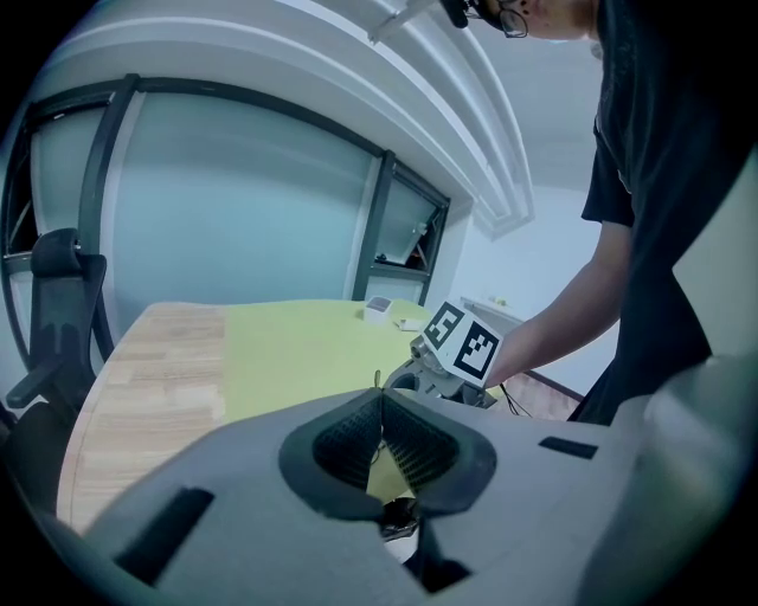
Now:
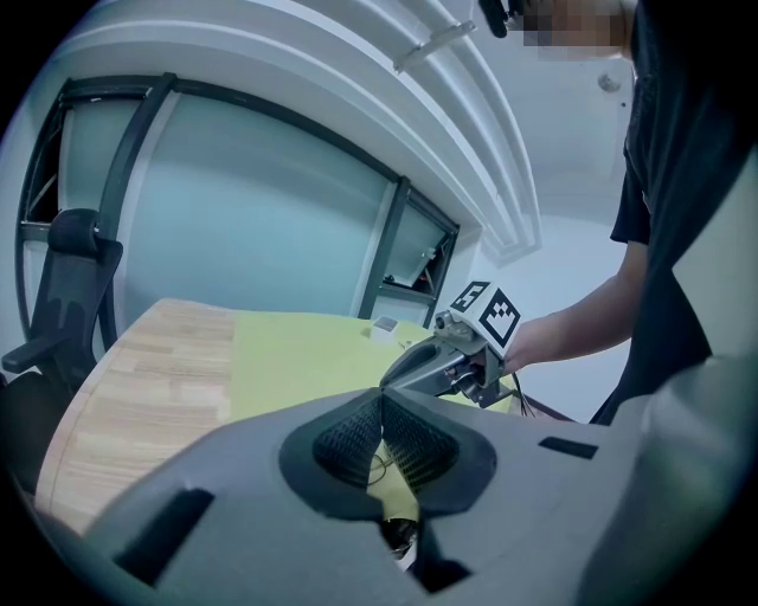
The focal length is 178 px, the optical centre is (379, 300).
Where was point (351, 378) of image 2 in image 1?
[345, 362]
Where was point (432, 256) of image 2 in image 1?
[424, 231]
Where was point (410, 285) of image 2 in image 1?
[403, 263]
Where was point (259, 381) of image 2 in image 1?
[253, 376]
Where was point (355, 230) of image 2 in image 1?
[342, 210]
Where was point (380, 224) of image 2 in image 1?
[367, 202]
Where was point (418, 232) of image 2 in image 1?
[407, 208]
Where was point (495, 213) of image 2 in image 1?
[486, 185]
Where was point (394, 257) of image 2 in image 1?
[384, 235]
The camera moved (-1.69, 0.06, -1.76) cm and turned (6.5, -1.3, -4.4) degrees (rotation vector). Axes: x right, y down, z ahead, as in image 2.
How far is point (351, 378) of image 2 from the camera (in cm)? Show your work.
Same point in image 1: (345, 362)
Lens distortion: small
Corrected for the turn = (345, 362) rotated by (-6.5, 1.3, 4.4) degrees = (342, 382)
Disparity in x = 342 - 351 = -9 px, too small to triangulate
Depth ~ 44.3 cm
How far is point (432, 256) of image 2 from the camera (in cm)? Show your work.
Same point in image 1: (424, 231)
Lens distortion: small
Corrected for the turn = (424, 231) rotated by (-6.5, 1.3, 4.4) degrees = (431, 257)
Disparity in x = 431 - 432 = -1 px, too small to triangulate
Depth ~ 182.2 cm
